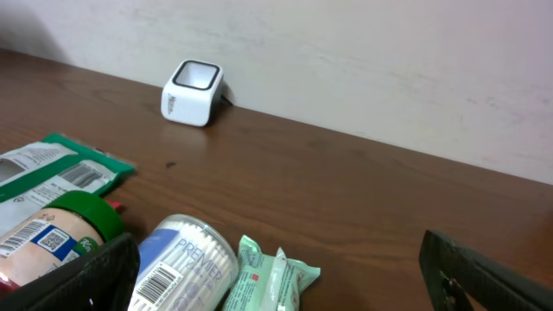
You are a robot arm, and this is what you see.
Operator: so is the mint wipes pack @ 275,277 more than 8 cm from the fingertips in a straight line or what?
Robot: Yes
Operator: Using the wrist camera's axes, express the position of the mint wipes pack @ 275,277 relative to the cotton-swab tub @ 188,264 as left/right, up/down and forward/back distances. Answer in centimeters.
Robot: 6.0 to the right, 3.0 down, 4.7 forward
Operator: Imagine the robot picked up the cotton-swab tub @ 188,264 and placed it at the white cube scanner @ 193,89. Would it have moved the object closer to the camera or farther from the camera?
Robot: farther
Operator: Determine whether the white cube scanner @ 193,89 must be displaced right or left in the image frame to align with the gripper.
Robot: right
